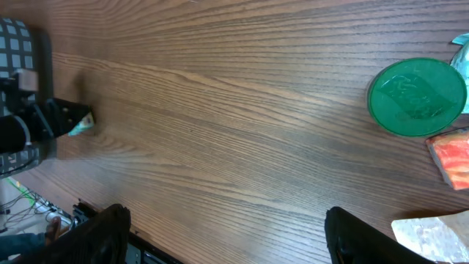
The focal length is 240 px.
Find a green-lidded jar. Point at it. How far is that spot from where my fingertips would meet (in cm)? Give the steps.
Where the fingertips would meet: at (231, 218), depth ≈ 9.5 cm
Green-lidded jar: at (418, 92), depth ≈ 19.2 cm
Ahead = object depth − fingertip depth = 19.2 − 9.5 = 9.7 cm
Right of the fingertips ≈ 15.2 cm
Down from the fingertips ≈ -6.7 cm
Total distance = √(ahead² + right² + down²) = √(9.7² + 15.2² + (-6.7)²) = 19.2 cm
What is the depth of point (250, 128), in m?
0.359
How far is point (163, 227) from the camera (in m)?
0.482
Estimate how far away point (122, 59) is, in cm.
46.3
